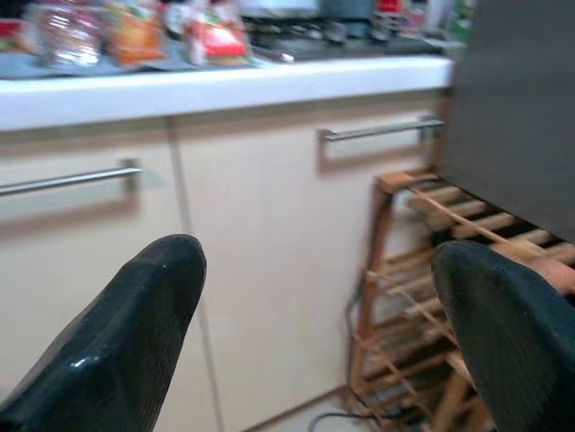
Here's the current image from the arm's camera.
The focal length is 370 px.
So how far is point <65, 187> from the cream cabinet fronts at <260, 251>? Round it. 10 inches.
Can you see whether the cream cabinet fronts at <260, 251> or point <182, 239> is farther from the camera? The cream cabinet fronts at <260, 251>.
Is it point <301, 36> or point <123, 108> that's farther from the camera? Point <301, 36>.
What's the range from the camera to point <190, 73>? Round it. 15 inches.
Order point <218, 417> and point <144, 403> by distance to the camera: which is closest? Point <144, 403>.
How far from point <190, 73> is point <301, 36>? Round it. 9 inches.
